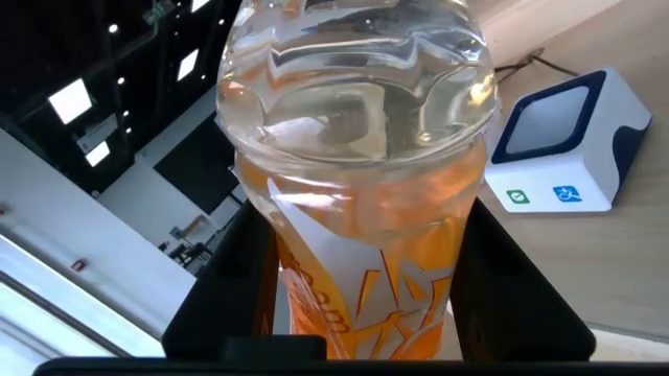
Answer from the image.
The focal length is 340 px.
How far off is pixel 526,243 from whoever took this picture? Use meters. Approx. 0.314 m.
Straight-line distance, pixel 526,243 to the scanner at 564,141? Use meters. Approx. 0.097 m.
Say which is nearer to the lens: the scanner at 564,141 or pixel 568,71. The scanner at 564,141.
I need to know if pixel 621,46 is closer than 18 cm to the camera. No.
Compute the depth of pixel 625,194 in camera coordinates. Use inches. Approx. 10.7 in.
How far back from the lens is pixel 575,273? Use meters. Approx. 0.261 m.
